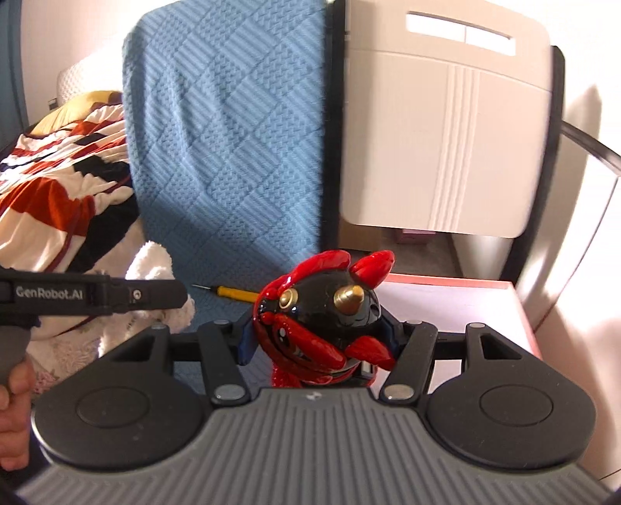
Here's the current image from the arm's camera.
The picture puts pixel 344,100 at a depth of 12 inches.
Measured point to point, the box at 505,295 and pixel 200,75 are 22 inches apart.
Pixel 344,100 and pixel 189,176 sit about 10 inches from each other.
The real-world distance between pixel 396,75 and pixel 445,408 is approximately 13 inches.
Measured from the camera, the closer of pixel 445,408 and pixel 189,176 is pixel 445,408.
The picture puts the box at 505,295 at a depth of 14 inches.
From where the picture was taken, pixel 396,75 is about 11 inches away.
From the look of it, pixel 168,187 is 17 inches from the camera.
